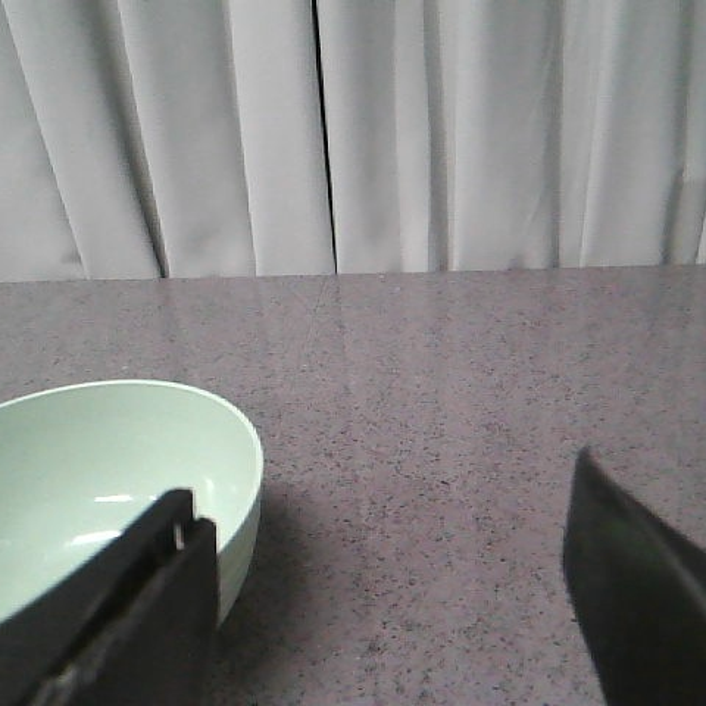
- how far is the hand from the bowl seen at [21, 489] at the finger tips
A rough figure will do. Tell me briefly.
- approx 37 centimeters
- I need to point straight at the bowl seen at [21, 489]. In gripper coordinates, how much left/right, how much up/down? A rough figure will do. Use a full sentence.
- Move the gripper 21 centimeters to the left and 16 centimeters down.
